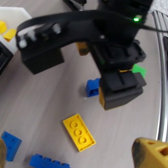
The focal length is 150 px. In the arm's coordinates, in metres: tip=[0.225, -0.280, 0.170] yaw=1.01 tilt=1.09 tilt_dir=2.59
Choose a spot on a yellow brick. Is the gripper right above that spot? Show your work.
Yellow brick: at (78, 132)
Where the gripper would land: (68, 160)
Offset right in the image ≈ 0.019 m
Offset up in the image ≈ 0.051 m
Image right, in the arm's axes = (cos(yaw), sin(yaw)) = (cos(1.01), sin(1.01)) = (0.532, 0.847)
Image up, in the arm's axes = (-sin(yaw), cos(yaw)) = (-0.847, 0.532)
Move = offset right · image right + offset up · image up = 0.019 · (0.532, 0.847) + 0.051 · (-0.847, 0.532) = (-0.033, 0.043) m
New position = tip + move = (0.225, -0.280) + (-0.033, 0.043) = (0.192, -0.237) m
Length of the move = √((-0.033)² + 0.043²) = 0.054 m
Lined up (within 0.02 m)? 0.054 ≥ 0.02, so no
